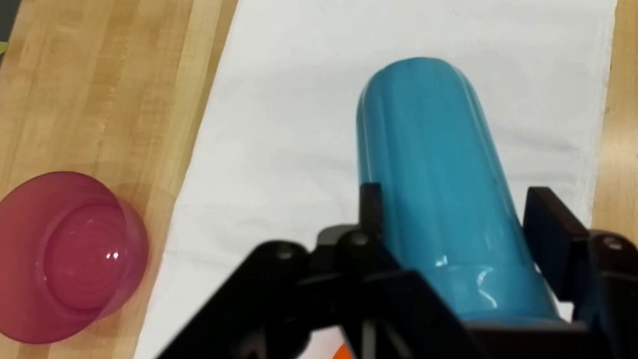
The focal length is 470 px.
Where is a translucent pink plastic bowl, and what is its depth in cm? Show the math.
Position in the image: (60, 257)
Opposite edges: (17, 187), (94, 321)
Span in pixels = √((94 − 17)² + (321 − 187)²) = 155 px
True span ≈ 11.9 cm
Depth = focal length × true span ÷ span in pixels = 470 × 11.9 ÷ 155 = 36.1 cm
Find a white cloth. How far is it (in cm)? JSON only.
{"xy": [488, 2], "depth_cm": 38.6}
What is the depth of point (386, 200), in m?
0.157
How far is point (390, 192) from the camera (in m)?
0.158
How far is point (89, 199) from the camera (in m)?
0.392
